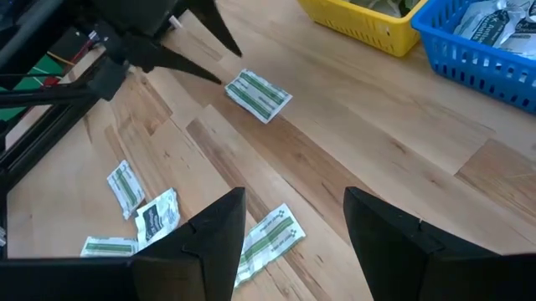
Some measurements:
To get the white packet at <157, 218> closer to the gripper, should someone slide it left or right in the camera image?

right

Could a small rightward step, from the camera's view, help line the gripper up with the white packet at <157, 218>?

no

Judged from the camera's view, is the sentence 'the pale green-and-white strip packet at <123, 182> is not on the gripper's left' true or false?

false

